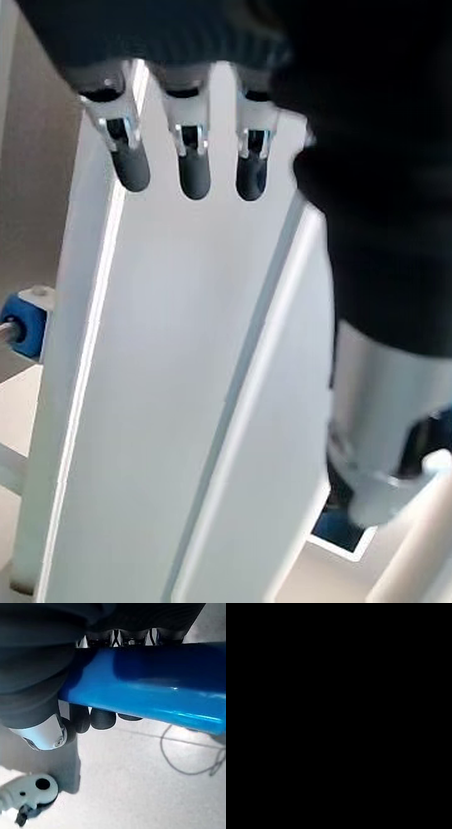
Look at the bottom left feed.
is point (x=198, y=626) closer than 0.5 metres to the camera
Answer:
Yes
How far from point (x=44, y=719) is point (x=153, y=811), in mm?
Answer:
425
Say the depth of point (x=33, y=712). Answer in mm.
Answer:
75
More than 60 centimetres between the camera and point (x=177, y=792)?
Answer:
No
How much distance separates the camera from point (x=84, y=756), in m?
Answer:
0.467
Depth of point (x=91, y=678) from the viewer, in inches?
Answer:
3.8
